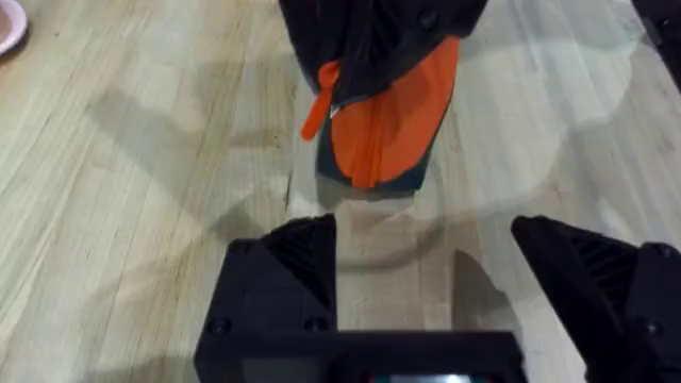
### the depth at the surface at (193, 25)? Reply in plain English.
The range from the camera to the surface at (193, 25) is 33.4 cm.

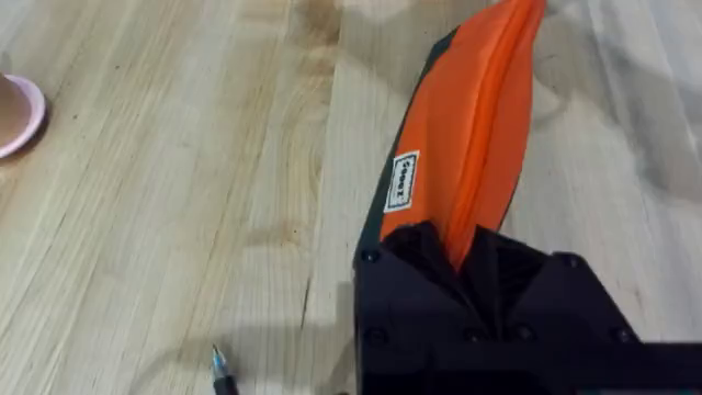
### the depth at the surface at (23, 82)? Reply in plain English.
The range from the camera to the surface at (23, 82) is 30.3 cm.

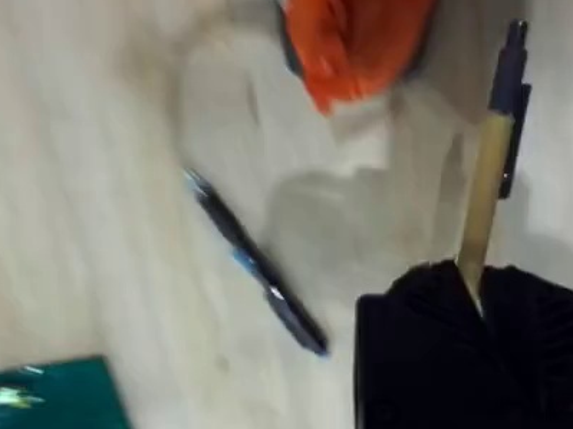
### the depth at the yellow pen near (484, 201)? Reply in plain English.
The range from the camera to the yellow pen near (484, 201) is 18.2 cm.

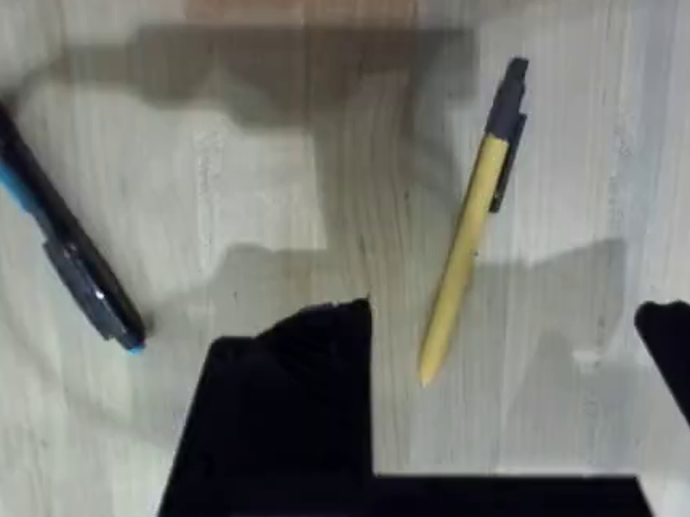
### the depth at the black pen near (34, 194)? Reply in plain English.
The range from the camera to the black pen near (34, 194) is 23.5 cm.

